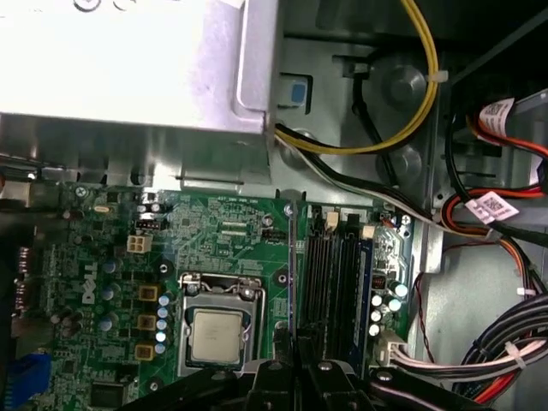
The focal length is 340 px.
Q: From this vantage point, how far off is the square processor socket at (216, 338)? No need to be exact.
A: Maybe 8 inches.
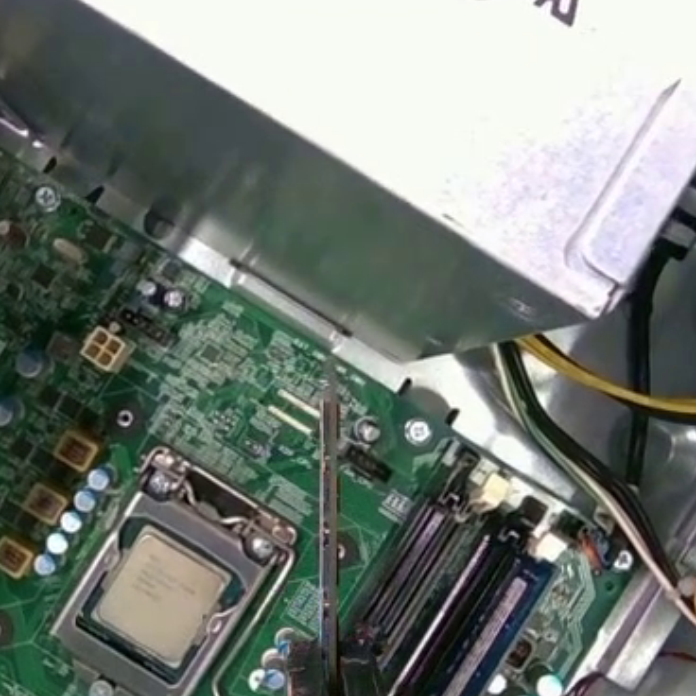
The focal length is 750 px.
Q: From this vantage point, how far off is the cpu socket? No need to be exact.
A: Maybe 9 inches.
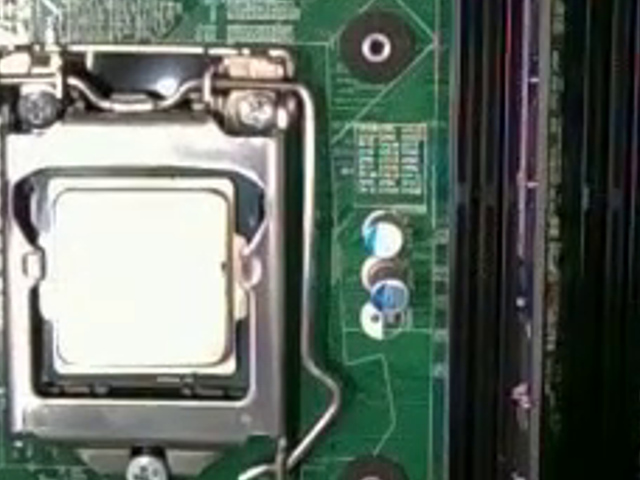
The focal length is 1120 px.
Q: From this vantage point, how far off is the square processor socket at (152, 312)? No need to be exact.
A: Maybe 7 inches.
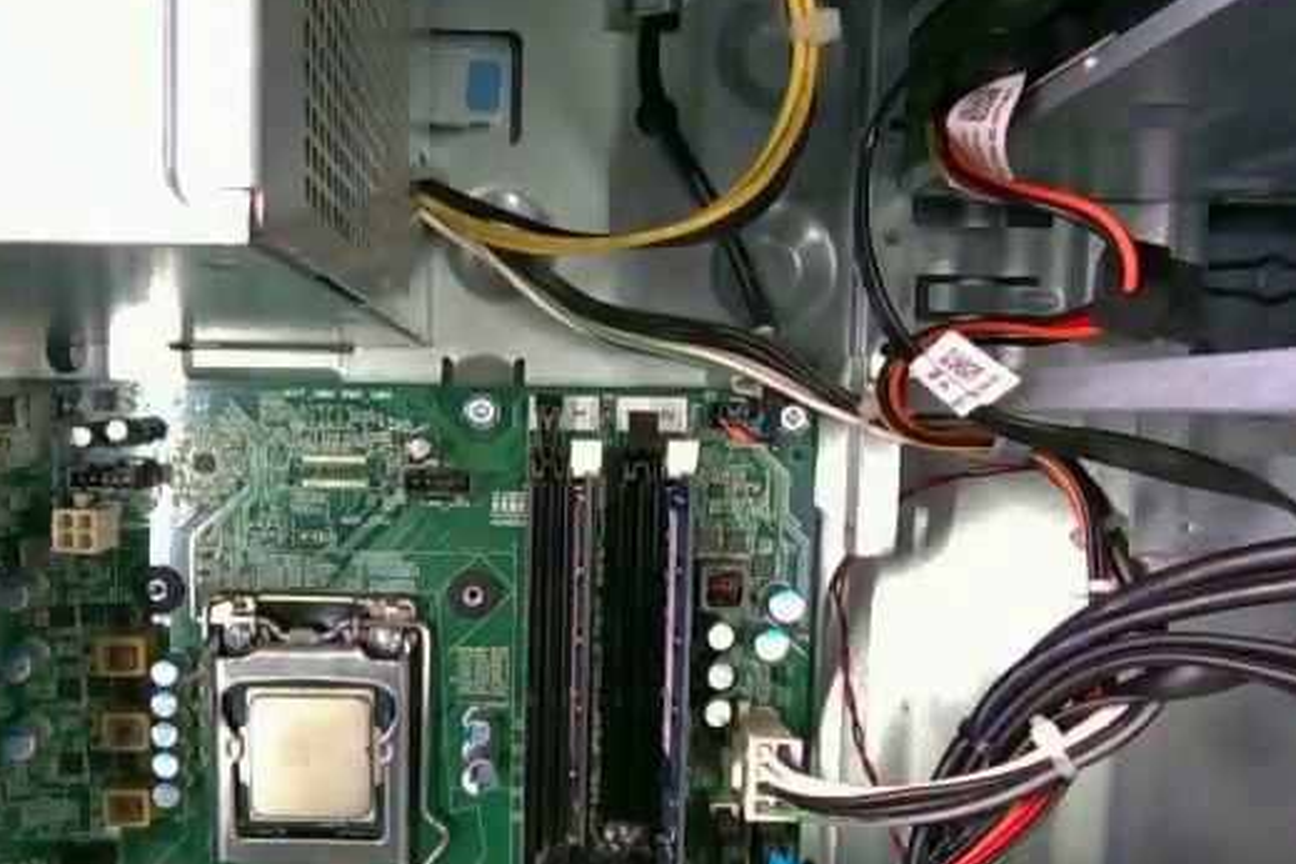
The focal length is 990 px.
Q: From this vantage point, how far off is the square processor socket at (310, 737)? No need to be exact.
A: Maybe 9 inches.
